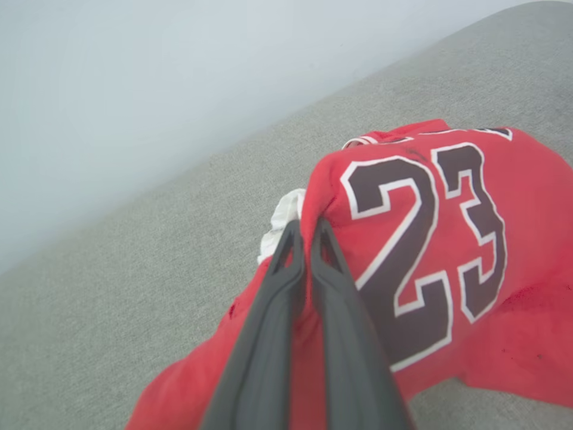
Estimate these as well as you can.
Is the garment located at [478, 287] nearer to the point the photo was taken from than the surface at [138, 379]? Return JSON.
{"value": true}

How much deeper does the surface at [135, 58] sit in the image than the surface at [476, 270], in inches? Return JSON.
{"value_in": 11.8}

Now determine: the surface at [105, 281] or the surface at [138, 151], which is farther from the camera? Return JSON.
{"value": "surface at [138, 151]"}

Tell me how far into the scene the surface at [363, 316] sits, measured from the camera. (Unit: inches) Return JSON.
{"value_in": 2.5}

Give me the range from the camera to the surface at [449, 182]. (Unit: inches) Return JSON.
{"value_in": 4.9}

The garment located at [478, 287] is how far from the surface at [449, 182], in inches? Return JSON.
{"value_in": 1.9}

